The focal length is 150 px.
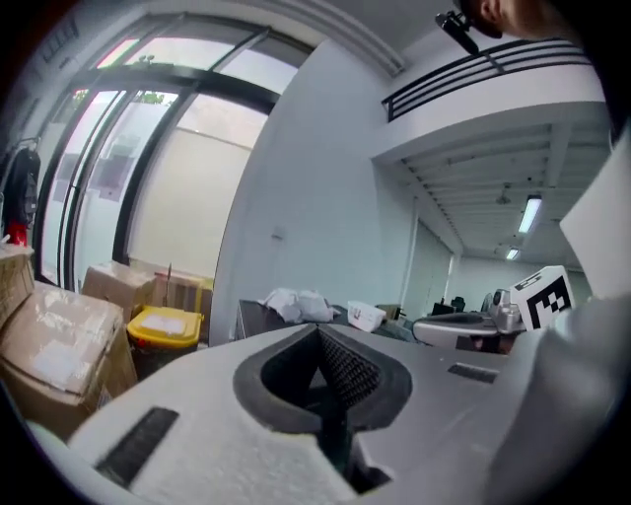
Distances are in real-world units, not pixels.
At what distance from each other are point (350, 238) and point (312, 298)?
96.2 cm

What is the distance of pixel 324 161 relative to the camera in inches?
48.88

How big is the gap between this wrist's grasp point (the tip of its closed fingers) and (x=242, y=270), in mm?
1014

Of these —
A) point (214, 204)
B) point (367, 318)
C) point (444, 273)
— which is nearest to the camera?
point (367, 318)

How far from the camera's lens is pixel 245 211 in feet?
3.158

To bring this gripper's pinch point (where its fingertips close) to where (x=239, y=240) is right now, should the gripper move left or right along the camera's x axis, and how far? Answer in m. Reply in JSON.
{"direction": "left", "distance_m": 0.527}

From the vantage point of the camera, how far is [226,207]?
3.807 feet

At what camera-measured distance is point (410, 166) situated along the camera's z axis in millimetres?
1739

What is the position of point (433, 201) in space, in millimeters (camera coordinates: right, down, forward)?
(2278, -932, 2316)

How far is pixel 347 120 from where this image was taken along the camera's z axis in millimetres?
1338

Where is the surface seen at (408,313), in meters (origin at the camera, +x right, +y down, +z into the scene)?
(1.749, 1.165, 2.357)

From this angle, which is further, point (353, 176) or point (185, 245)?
point (353, 176)

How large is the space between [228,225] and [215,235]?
0.341m

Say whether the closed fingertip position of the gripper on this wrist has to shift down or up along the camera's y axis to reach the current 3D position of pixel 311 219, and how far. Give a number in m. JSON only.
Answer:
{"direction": "up", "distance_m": 0.312}

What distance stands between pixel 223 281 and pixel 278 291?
0.572 metres

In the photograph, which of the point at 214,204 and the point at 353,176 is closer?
the point at 214,204

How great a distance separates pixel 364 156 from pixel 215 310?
6.685 ft

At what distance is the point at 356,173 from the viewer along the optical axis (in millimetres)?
1431

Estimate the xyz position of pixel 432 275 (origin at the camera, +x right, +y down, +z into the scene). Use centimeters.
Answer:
(278.2, 59.7, 293.1)

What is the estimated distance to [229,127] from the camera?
3.636 ft

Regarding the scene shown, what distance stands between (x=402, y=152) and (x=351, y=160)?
0.616 m

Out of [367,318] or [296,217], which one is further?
[296,217]

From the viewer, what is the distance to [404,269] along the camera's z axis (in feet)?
6.594

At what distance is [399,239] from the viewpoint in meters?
1.889

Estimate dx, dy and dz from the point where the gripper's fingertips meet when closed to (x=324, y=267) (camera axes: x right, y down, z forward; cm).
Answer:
(8.7, 10.1, 118.7)

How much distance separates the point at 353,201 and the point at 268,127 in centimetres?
102.3

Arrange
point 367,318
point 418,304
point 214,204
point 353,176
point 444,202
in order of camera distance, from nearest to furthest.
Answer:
1. point 367,318
2. point 214,204
3. point 353,176
4. point 444,202
5. point 418,304
